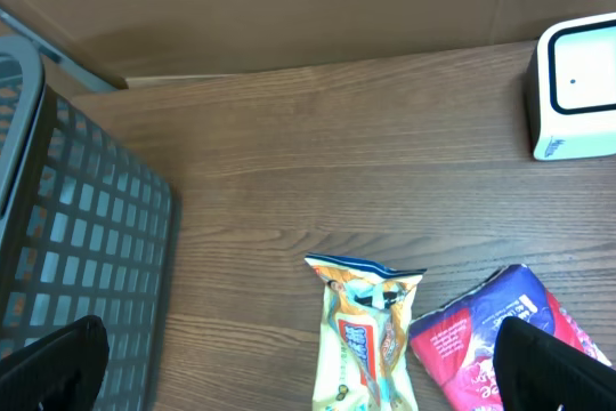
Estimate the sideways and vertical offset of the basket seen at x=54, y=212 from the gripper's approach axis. 21.4 centimeters left, then 7.8 centimeters down
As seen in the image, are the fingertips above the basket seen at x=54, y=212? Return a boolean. false
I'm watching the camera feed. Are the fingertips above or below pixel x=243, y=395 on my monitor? above
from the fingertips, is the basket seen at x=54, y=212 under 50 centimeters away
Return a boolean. true
